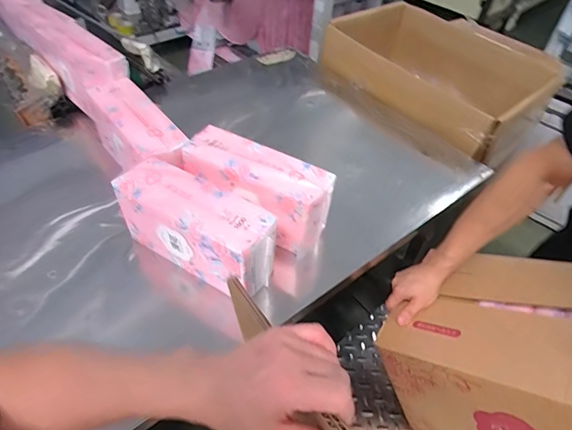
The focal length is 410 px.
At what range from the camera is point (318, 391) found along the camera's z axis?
26.6cm

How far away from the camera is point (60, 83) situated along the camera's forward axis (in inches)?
33.29

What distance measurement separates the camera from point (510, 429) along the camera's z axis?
24.75 inches

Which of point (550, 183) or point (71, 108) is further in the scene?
point (71, 108)

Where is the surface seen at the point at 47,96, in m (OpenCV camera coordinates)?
(-0.497, -0.246, 0.848)

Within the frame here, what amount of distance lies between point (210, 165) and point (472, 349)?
0.510 metres

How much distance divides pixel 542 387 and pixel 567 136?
34.2cm

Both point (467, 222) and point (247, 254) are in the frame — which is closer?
point (247, 254)

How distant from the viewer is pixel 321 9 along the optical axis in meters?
1.583

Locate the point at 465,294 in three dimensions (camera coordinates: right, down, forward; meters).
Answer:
(0.321, 0.143, 0.727)

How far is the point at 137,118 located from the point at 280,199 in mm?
285

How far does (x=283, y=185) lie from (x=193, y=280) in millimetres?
213

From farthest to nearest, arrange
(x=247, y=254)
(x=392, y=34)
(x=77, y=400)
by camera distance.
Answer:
1. (x=392, y=34)
2. (x=247, y=254)
3. (x=77, y=400)

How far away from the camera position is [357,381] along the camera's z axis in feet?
2.949

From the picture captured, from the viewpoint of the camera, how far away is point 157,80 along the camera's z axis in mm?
1050

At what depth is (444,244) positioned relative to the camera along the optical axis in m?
0.722

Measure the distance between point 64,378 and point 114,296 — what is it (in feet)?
1.621

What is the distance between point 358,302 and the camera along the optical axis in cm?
140.1

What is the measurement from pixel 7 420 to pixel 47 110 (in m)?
0.735

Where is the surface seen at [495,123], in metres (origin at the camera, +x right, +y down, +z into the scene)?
(0.451, -0.196, 0.873)

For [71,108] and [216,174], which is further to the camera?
[71,108]

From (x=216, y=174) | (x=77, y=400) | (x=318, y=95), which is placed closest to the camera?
(x=77, y=400)

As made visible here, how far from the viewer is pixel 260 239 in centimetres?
55.9
